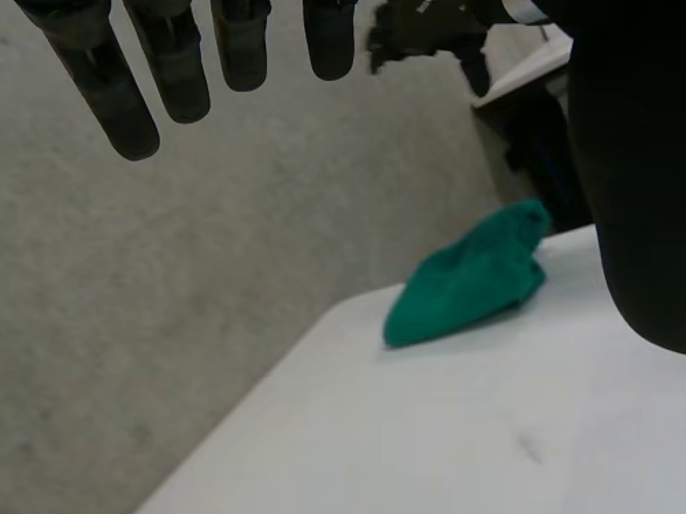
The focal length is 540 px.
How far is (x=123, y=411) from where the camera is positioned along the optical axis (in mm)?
695

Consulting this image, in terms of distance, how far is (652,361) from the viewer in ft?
1.377

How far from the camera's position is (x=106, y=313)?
0.712 m

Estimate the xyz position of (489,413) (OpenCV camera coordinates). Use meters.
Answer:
(0.129, 0.138, 0.469)

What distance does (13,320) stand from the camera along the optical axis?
0.630m

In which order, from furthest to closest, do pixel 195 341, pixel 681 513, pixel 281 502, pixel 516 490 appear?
pixel 195 341 → pixel 281 502 → pixel 516 490 → pixel 681 513

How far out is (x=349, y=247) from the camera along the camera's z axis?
3.666 ft

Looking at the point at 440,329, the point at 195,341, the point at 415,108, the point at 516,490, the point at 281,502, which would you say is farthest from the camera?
the point at 415,108

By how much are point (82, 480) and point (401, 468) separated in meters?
0.414

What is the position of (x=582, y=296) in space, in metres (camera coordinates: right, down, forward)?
(0.253, 0.042, 0.564)

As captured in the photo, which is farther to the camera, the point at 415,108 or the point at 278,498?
the point at 415,108

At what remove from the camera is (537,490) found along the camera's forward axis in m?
0.364

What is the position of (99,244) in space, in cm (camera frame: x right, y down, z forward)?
(-33.2, -1.7, 73.1)

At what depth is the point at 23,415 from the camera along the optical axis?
0.612 m

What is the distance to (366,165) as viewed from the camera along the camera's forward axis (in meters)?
1.232

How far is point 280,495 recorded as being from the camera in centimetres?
52.4

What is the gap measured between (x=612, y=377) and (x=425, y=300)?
0.904 ft

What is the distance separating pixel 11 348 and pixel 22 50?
401mm

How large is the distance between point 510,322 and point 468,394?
12.0cm

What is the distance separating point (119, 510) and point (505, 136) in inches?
63.09

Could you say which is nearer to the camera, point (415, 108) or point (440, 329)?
point (440, 329)

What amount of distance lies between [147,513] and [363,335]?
37.0 centimetres

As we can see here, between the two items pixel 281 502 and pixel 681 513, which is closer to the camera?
pixel 681 513
